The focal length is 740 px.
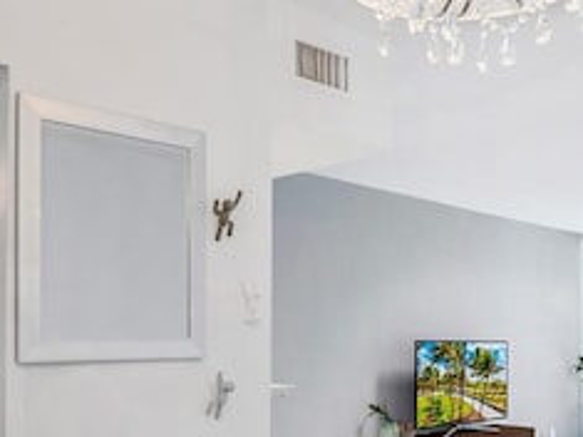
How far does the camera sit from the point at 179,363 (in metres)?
2.36

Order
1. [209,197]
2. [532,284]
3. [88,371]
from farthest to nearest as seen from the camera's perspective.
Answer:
[532,284] > [209,197] > [88,371]

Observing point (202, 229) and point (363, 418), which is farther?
point (363, 418)

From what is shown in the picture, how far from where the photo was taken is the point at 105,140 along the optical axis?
7.45 ft

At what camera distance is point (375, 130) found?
11.0 ft

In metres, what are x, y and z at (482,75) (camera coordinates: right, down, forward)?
(0.88, -0.63, 3.61)

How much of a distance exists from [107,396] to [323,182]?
12.4ft

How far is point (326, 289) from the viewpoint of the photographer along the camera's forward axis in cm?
567

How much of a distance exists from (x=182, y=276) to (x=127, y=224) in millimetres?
256

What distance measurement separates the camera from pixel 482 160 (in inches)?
208

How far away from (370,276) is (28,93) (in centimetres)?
428

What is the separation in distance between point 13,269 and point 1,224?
134mm

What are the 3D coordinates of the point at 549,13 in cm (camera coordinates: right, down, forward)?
(99, -76, 306)

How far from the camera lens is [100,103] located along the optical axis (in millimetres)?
2289

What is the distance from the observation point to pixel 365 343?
5.93 metres

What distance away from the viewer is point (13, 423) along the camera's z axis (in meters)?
1.94

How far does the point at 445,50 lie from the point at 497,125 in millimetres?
1198

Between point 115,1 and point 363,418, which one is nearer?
point 115,1

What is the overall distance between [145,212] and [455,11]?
3.55 feet

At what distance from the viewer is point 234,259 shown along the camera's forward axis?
2.56 metres

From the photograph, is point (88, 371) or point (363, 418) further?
point (363, 418)

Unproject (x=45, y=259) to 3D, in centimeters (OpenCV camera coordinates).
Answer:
(-71, 12, 208)

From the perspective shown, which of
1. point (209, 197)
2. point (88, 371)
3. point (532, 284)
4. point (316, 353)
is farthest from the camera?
point (532, 284)
